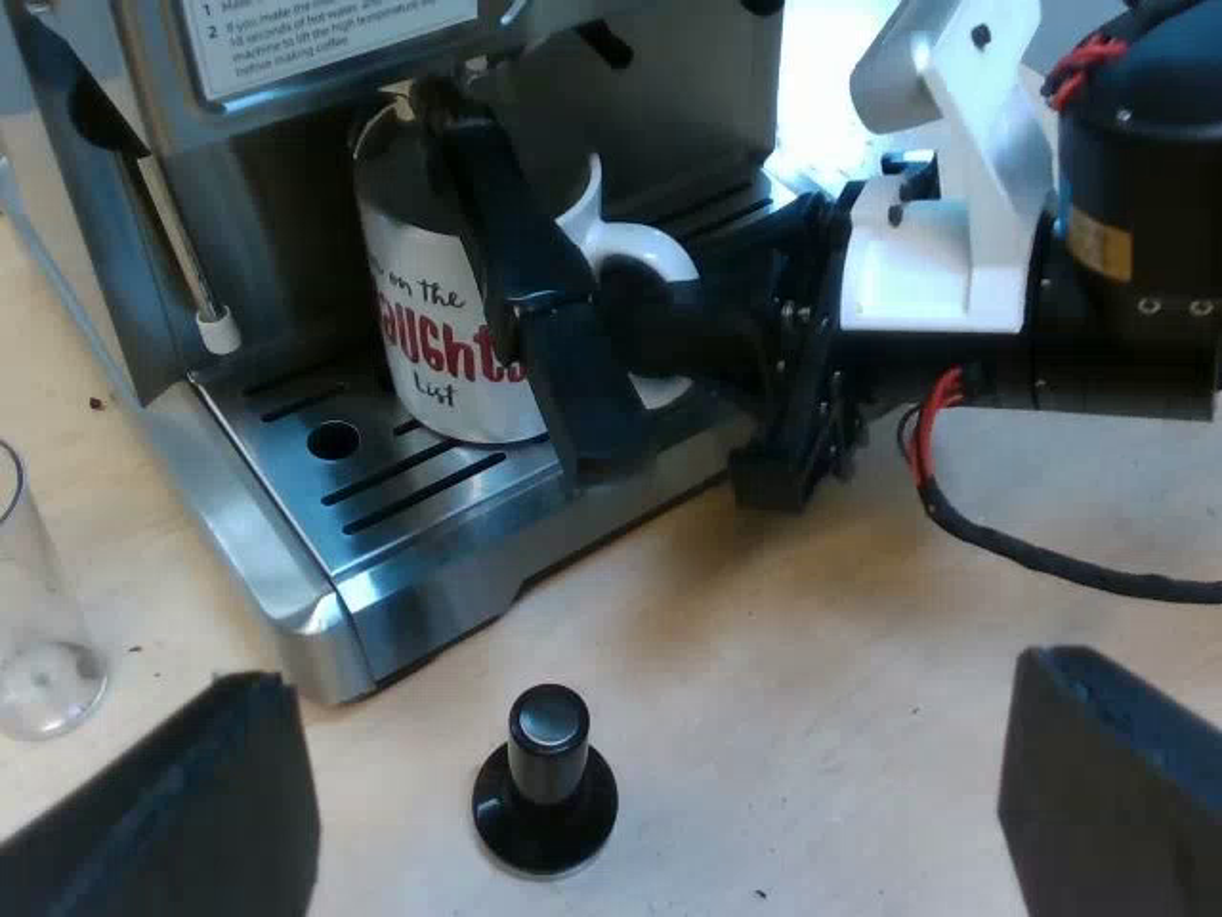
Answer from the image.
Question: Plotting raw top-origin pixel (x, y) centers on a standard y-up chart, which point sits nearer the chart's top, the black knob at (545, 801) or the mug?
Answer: the black knob

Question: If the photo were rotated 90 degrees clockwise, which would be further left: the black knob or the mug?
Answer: the black knob

